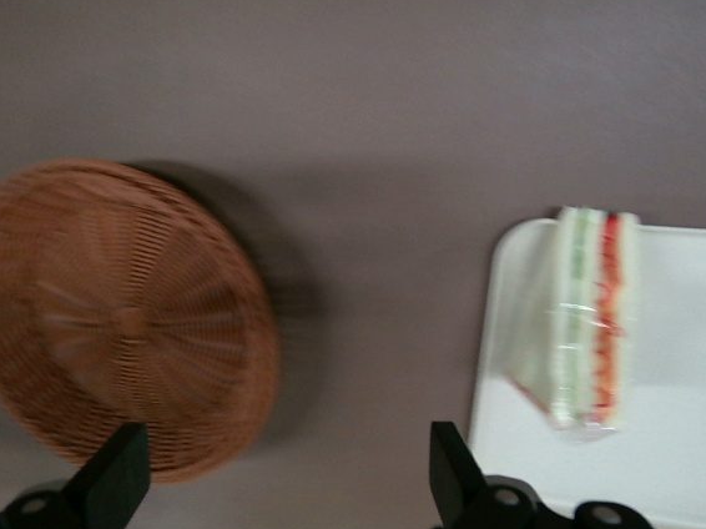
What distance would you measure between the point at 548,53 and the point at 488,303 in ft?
0.60

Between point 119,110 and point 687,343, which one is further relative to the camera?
point 119,110

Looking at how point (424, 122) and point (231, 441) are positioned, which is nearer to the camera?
point (424, 122)

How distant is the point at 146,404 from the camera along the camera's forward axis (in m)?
0.46

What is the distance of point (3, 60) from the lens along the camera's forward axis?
0.40 m

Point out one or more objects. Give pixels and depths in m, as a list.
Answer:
- cream tray (675,452): 0.393 m
- sandwich (588,320): 0.352 m
- reddish-brown wicker basket (102,315): 0.447 m

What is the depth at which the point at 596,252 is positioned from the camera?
35.2 centimetres

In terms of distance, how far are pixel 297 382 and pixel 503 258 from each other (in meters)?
0.21

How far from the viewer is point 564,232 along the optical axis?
0.35 meters

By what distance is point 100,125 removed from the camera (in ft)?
1.31

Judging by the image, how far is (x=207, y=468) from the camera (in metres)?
0.41

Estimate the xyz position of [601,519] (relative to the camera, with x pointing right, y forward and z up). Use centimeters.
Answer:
(5.0, 9.7, -5.1)

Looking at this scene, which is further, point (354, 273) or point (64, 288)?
point (64, 288)

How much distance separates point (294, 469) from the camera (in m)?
0.47

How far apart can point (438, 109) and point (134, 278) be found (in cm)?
29.8

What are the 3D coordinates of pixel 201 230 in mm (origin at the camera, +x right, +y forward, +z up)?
(-115, 364, 26)

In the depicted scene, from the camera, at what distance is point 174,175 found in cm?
40.0

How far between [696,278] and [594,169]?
111 mm
